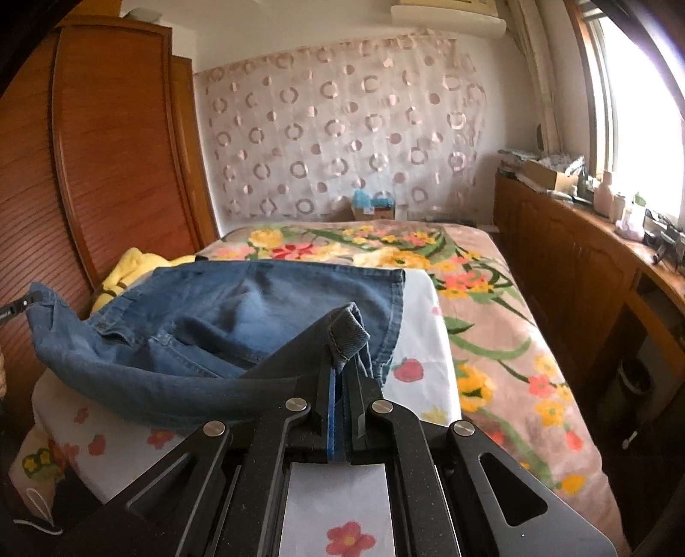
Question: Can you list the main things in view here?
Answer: Bed, denim garment, gripper, wardrobe, curtain, cabinets, window

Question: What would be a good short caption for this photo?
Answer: Gripper handling clothing in a bedroom

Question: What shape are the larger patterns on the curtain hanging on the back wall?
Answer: They are round rings.

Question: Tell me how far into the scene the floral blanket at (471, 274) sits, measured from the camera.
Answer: ~89.4 centimeters

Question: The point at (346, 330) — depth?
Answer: ~11.3 centimeters

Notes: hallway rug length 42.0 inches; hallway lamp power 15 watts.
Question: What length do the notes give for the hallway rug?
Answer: The hallway rug's length is given as 42.0 inches.

